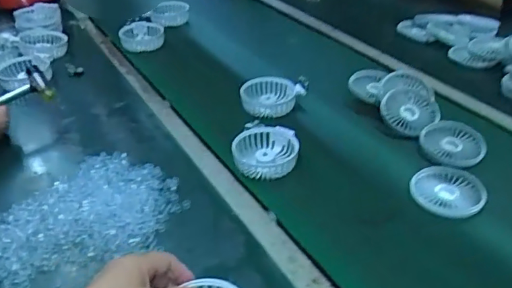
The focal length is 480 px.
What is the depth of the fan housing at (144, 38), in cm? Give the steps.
Opposite edges: (118, 37), (164, 37)
Physical size ≈ 9.6 cm
Size in pixels = 164 − 118 = 46 px
Depth = focal length × physical size ÷ size in pixels = 480 × 9.6 ÷ 46 = 100.2 cm
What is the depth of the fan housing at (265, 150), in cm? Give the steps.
Opposite edges: (231, 148), (299, 148)
Physical size ≈ 9.6 cm
Size in pixels = 299 − 231 = 68 px
Depth = focal length × physical size ÷ size in pixels = 480 × 9.6 ÷ 68 = 67.8 cm
